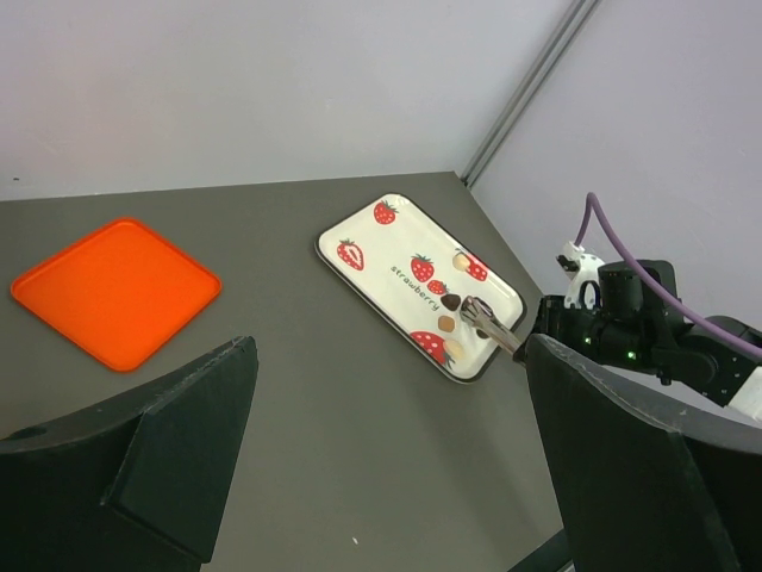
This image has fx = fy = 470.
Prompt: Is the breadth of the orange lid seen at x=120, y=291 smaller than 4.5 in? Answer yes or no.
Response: No

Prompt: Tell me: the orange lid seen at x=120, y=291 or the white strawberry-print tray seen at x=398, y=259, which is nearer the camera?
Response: The orange lid

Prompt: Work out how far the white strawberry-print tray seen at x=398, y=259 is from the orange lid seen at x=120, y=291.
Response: 43.9 cm

